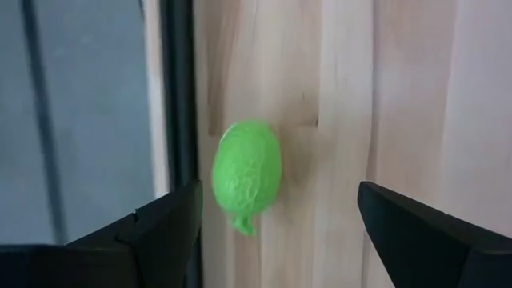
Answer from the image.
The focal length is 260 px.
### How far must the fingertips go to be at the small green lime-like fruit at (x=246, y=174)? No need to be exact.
About 6 cm.

